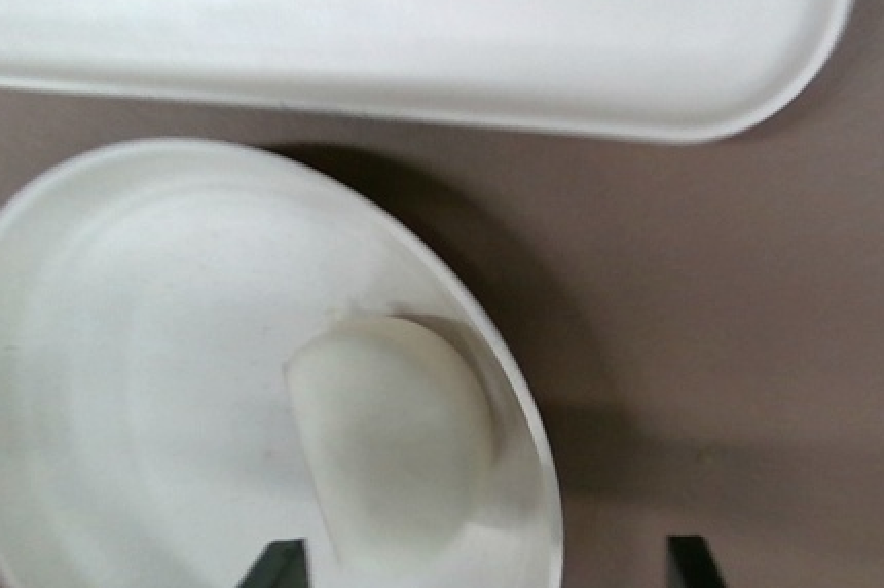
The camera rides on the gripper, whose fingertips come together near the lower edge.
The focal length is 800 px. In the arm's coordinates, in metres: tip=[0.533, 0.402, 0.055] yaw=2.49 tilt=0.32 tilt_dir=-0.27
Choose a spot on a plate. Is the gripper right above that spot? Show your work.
Plate: pixel (105, 397)
Spot straight below the gripper: (549, 462)
Offset right in the picture ~ -0.151 m
Offset up in the picture ~ 0.000 m
Picture right, in the arm's axes = (cos(yaw), sin(yaw)) = (cos(2.49), sin(2.49)) = (-0.795, 0.606)
Picture up, in the arm's axes = (-sin(yaw), cos(yaw)) = (-0.606, -0.795)
Move = offset right * picture right + offset up * picture up = -0.151 * (-0.795, 0.606) + 0.000 * (-0.606, -0.795) = (0.120, -0.092) m
Goal = tip + move = (0.533, 0.402) + (0.120, -0.092) = (0.653, 0.310) m
Distance to move = sqrt(0.120**2 + (-0.092)**2) = 0.151 m
Lined up (within 0.02 m)? 0.151 >= 0.02, so no
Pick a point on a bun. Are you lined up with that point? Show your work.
Bun: pixel (393, 434)
Spot straight below the gripper: (549, 462)
Offset right in the picture ~ -0.047 m
Offset up in the picture ~ 0.002 m
Picture right, in the arm's axes = (cos(yaw), sin(yaw)) = (cos(2.49), sin(2.49)) = (-0.795, 0.606)
Picture up, in the arm's axes = (-sin(yaw), cos(yaw)) = (-0.606, -0.795)
Move = offset right * picture right + offset up * picture up = -0.047 * (-0.795, 0.606) + 0.002 * (-0.606, -0.795) = (0.036, -0.030) m
Goal = tip + move = (0.533, 0.402) + (0.036, -0.030) = (0.569, 0.372) m
Distance to move = sqrt(0.036**2 + (-0.030)**2) = 0.047 m
Lined up (within 0.02 m)? 0.047 >= 0.02, so no
